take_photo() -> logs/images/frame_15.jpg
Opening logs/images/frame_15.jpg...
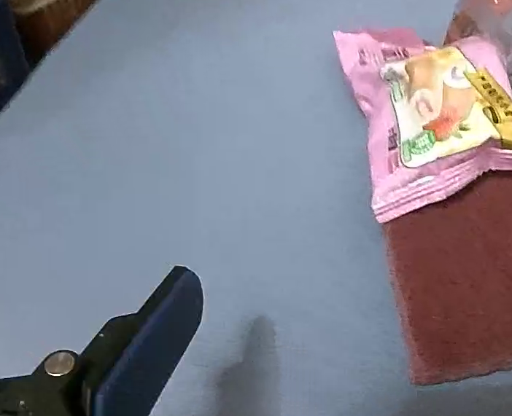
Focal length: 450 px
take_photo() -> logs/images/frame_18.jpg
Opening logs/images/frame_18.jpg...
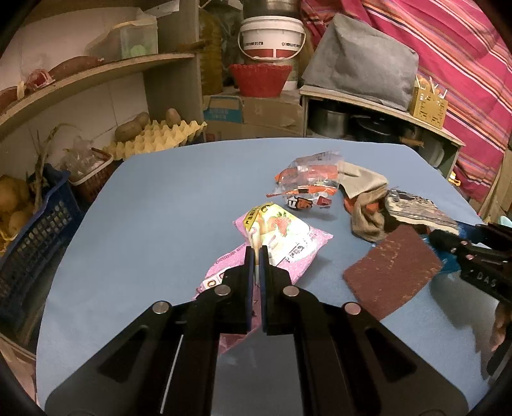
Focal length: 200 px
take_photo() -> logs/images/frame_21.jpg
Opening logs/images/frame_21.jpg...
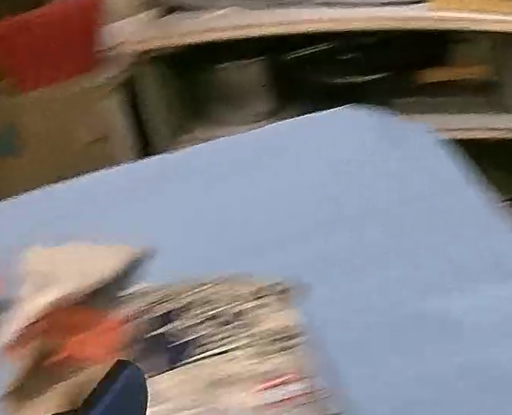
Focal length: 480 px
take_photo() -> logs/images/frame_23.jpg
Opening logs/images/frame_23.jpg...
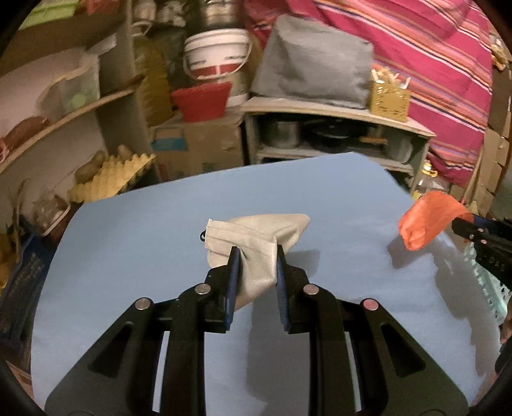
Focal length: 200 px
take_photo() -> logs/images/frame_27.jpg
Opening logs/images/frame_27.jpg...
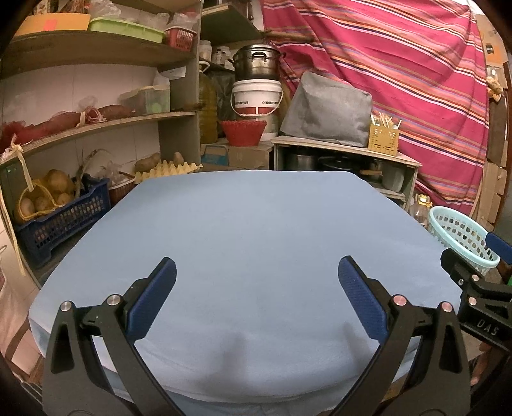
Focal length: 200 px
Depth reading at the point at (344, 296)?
It's roughly 7.9 inches from the lens.
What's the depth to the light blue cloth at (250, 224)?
Estimated at 13.9 inches.
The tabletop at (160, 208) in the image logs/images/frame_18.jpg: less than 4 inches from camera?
no
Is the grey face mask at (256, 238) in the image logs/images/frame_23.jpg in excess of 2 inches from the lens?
yes
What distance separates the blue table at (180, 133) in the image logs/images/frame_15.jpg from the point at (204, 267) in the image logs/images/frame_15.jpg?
Around 3.2 inches.
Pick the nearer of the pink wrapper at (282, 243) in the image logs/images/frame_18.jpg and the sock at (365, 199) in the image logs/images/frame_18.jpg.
It looks like the pink wrapper is nearer.
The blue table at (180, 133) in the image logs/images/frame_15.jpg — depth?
Roughly 8.8 inches.
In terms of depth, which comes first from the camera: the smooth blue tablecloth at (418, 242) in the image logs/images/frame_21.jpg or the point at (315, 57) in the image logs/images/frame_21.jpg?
Closer: the smooth blue tablecloth at (418, 242) in the image logs/images/frame_21.jpg
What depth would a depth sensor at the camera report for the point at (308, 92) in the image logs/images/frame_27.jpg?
The point at (308, 92) in the image logs/images/frame_27.jpg sits about 34.5 inches away.
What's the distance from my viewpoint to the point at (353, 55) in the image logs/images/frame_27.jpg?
Approximately 33.4 inches.
